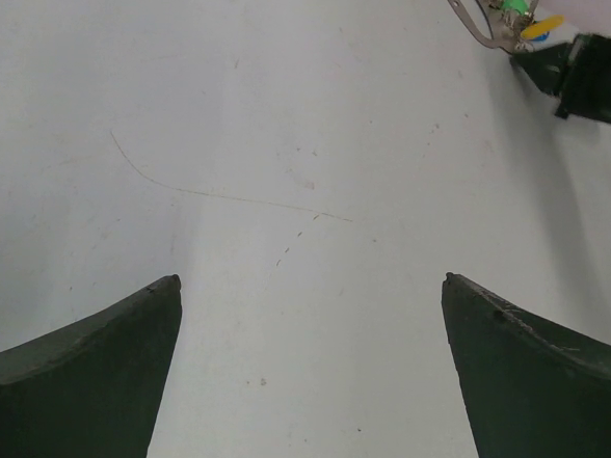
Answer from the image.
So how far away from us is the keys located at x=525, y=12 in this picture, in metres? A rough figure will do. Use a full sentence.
The keys located at x=525, y=12 lies at roughly 0.54 m from the camera.
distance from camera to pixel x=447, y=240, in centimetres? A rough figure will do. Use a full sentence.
Pixel x=447, y=240 has a depth from the camera of 36 cm.
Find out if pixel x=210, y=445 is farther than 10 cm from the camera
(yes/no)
yes
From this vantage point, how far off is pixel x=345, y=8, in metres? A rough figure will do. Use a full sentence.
The depth of pixel x=345, y=8 is 0.40 m.
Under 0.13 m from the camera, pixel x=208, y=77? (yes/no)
no
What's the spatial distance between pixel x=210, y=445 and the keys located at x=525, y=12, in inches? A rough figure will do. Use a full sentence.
The distance of pixel x=210, y=445 from the keys located at x=525, y=12 is about 23 in.
